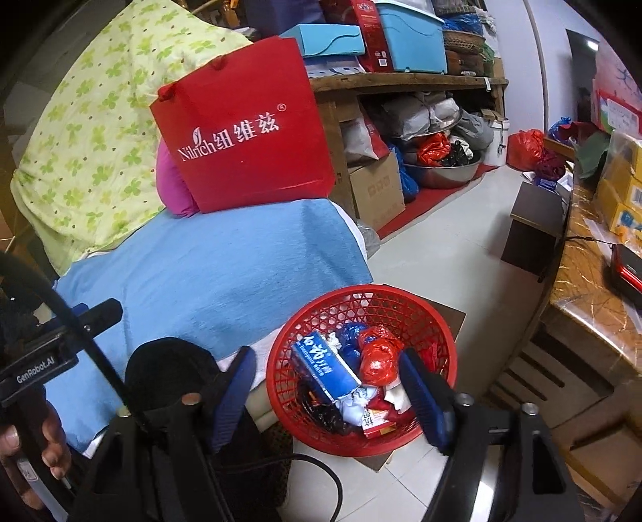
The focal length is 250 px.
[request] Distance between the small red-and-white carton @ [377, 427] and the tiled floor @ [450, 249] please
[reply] I get 76.8cm.
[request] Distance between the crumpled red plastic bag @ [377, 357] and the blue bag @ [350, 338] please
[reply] I get 7.6cm.
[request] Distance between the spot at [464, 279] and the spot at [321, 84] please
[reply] I get 74.1cm.
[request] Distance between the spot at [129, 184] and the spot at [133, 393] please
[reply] I get 112.2cm.
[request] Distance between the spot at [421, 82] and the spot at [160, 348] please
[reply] I get 108.4cm.
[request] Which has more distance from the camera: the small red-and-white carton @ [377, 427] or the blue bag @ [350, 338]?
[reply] The blue bag is the more distant one.
